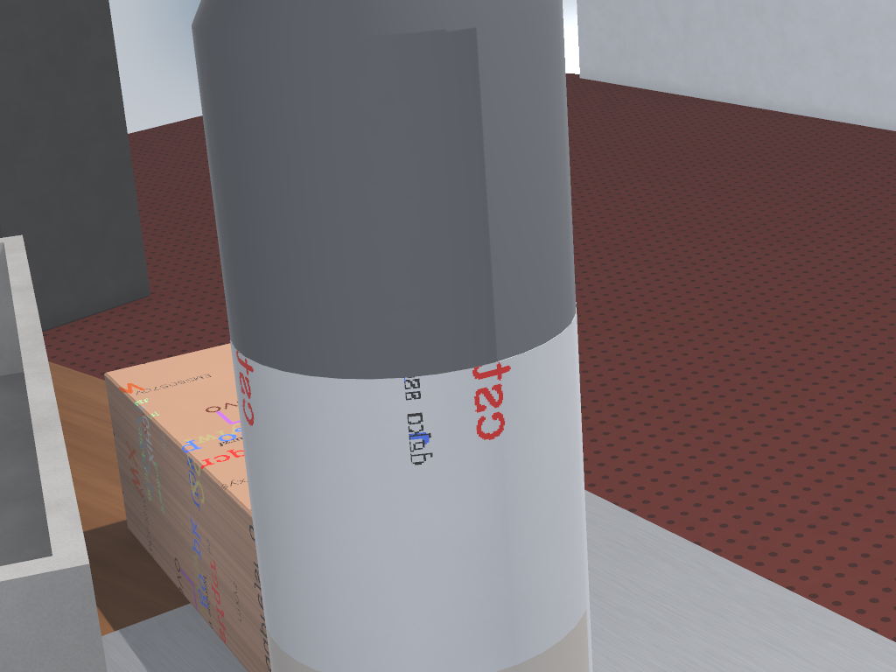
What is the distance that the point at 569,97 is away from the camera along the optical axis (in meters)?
5.55

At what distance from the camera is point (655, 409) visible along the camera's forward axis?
109.11 inches

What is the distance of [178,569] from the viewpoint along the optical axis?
1.905ft

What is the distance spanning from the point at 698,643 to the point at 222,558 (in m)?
0.17

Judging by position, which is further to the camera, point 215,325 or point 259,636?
point 215,325

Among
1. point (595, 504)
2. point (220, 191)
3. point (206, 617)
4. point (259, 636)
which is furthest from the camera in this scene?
point (595, 504)

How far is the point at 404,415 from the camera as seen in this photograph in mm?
354

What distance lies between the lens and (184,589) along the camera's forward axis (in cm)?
58.0

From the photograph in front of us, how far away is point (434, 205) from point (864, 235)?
350.5 cm

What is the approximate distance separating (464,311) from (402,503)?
1.93 inches

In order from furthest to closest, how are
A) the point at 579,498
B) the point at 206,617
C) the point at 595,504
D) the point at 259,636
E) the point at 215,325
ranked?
the point at 215,325 > the point at 595,504 > the point at 206,617 > the point at 259,636 > the point at 579,498

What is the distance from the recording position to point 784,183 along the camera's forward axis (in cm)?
420.6

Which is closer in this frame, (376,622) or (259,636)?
(376,622)

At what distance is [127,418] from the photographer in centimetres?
60.0

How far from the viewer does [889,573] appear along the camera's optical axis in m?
2.16

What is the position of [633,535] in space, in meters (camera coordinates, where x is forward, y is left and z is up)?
(0.605, -0.073, -0.078)

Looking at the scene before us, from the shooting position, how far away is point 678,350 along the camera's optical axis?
3.05m

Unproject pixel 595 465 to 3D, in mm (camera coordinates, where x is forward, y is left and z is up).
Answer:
(2564, -245, -216)

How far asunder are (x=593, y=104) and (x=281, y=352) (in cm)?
514.0

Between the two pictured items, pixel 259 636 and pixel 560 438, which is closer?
pixel 560 438

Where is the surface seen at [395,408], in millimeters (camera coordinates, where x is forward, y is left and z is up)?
(353, 12, -17)

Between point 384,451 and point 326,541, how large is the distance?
30 mm

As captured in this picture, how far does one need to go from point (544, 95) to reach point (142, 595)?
317 mm
